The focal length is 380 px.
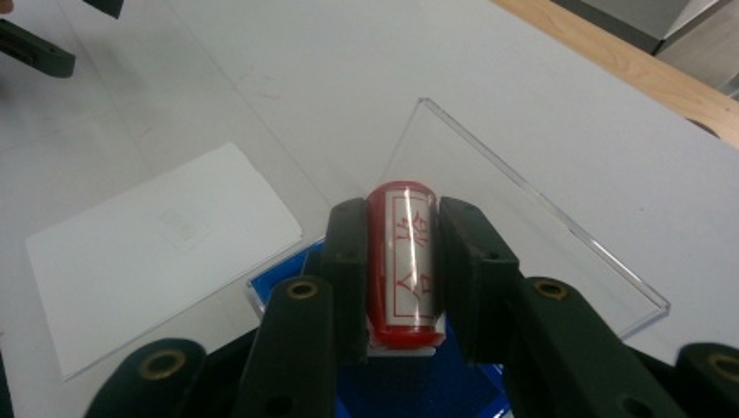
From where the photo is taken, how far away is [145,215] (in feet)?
0.828

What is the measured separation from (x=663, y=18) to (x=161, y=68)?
1646mm

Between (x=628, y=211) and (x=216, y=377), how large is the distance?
0.296 m

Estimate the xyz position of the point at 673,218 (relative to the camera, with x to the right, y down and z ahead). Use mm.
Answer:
(217, 7, 268)

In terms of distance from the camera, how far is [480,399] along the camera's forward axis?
18.5 cm

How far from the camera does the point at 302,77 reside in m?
0.339

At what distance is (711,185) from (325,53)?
33.8cm

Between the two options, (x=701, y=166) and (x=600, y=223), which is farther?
(x=701, y=166)

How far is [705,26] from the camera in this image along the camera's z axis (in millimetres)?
1566

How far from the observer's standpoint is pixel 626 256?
9.80 inches

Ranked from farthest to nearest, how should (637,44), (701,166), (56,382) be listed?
(637,44) → (701,166) → (56,382)

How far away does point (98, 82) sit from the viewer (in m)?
0.327

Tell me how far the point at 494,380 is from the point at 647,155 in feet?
0.763

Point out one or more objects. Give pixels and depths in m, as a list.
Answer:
- red cylindrical stamp [405,262]: 0.087 m

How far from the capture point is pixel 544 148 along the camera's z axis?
0.987 feet

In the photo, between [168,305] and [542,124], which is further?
[542,124]

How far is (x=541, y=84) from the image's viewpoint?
34.5 centimetres

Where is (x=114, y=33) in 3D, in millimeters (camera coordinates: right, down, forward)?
(-247, -169, 364)
